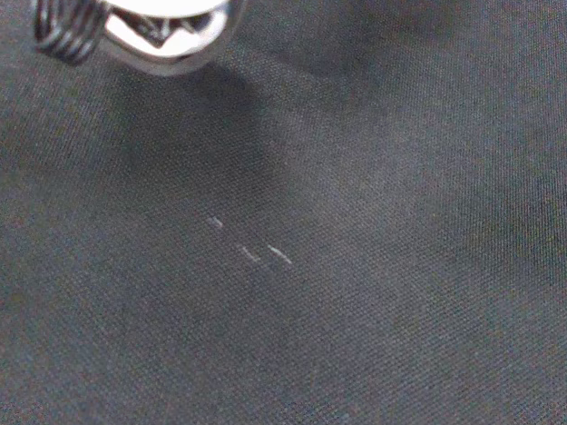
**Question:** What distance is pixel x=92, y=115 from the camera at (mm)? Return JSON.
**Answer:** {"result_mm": 125}

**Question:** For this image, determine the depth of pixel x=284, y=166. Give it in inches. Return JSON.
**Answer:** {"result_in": 5.1}

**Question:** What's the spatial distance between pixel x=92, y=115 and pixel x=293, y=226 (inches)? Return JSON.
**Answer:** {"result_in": 2.0}

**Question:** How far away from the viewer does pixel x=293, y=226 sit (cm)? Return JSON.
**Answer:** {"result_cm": 12.3}

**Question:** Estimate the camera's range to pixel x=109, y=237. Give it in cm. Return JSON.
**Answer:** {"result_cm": 11.5}

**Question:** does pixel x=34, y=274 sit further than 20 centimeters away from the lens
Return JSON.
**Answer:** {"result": false}

